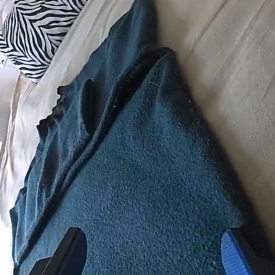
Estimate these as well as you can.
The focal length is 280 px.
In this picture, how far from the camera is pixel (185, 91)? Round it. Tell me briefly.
Roughly 0.20 meters.

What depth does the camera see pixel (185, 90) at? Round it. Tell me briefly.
It's roughly 0.21 meters from the lens.

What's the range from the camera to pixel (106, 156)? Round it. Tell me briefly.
Estimated at 0.28 meters.

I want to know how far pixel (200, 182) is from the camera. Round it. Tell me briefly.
0.16 meters.

